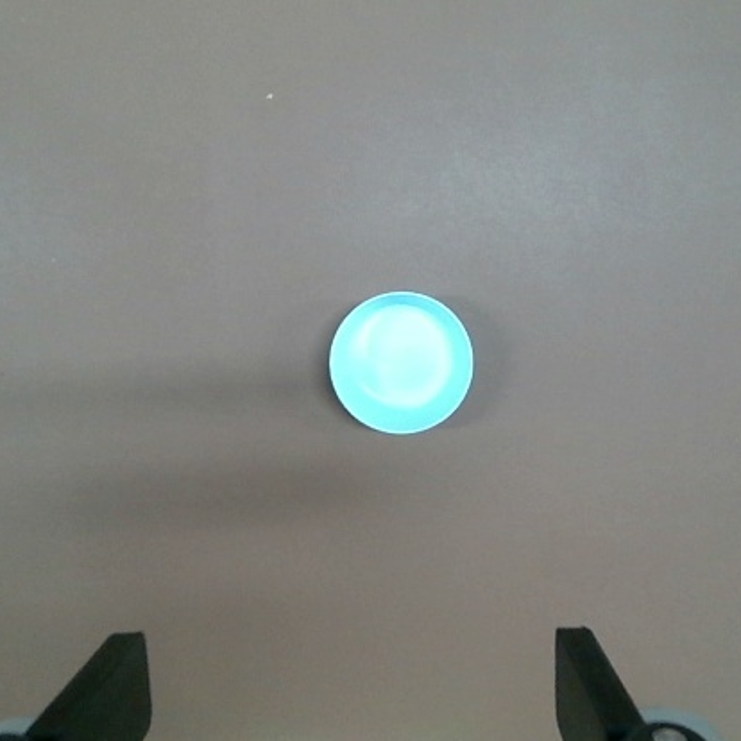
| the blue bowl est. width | 12.2 centimetres |
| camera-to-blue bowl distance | 59.9 centimetres |
